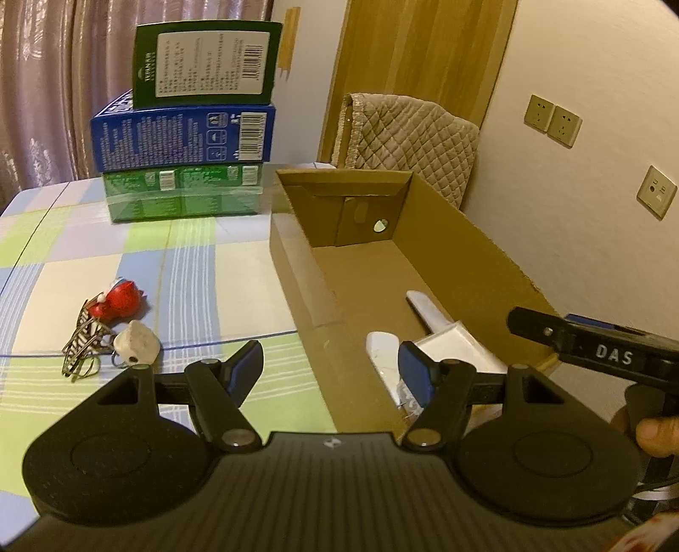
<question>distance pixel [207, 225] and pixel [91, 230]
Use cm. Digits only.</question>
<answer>21.4</answer>
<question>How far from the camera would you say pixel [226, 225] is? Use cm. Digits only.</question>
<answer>49.0</answer>
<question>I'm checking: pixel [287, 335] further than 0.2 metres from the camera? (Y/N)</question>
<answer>Y.</answer>
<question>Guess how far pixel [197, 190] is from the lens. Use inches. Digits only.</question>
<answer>17.8</answer>
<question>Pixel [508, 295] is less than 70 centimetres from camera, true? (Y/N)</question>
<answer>Y.</answer>
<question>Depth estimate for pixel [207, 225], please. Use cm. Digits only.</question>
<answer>48.2</answer>
